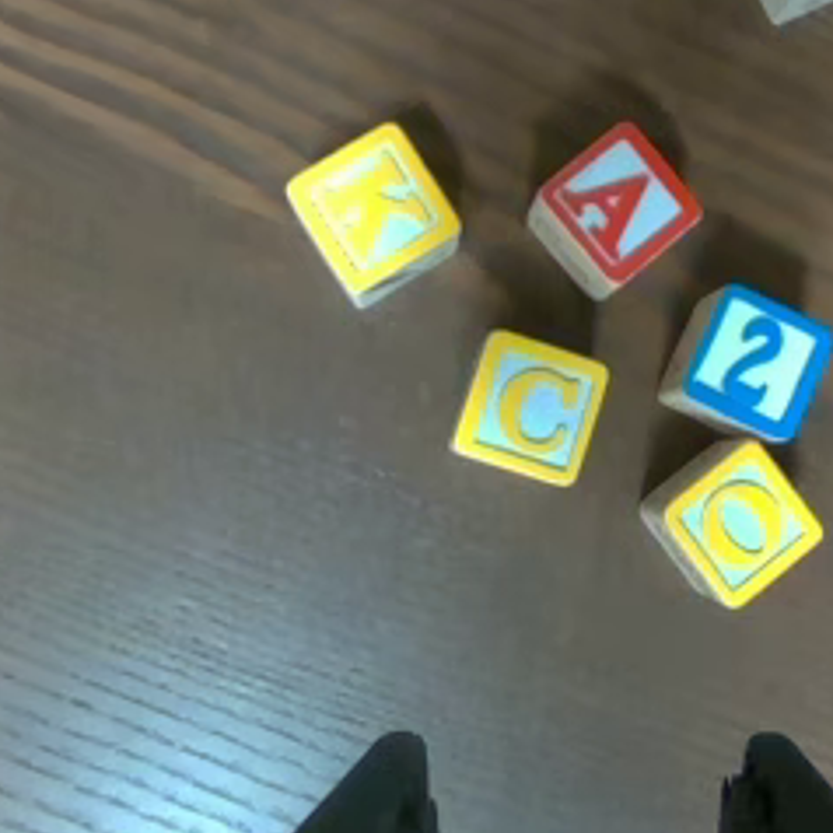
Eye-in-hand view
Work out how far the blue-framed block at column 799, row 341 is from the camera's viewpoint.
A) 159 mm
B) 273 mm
B
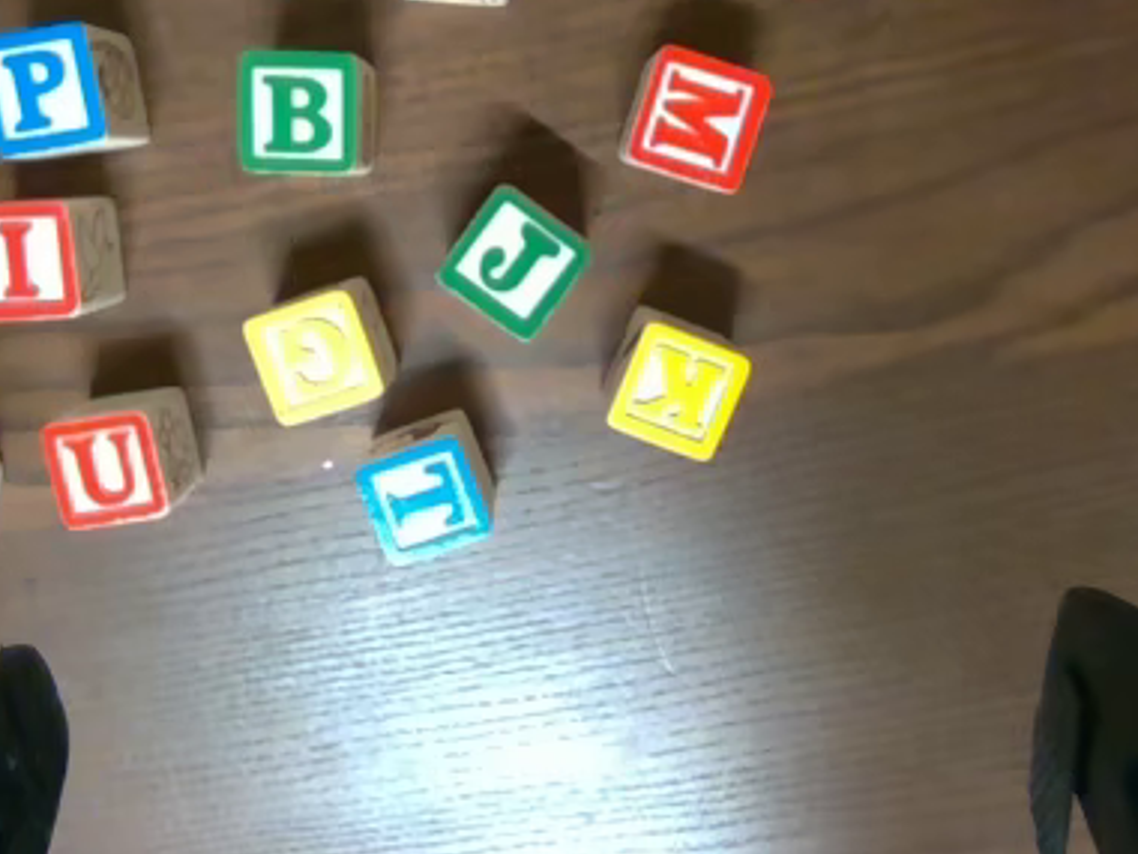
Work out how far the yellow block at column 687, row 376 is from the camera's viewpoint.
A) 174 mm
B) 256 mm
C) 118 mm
B
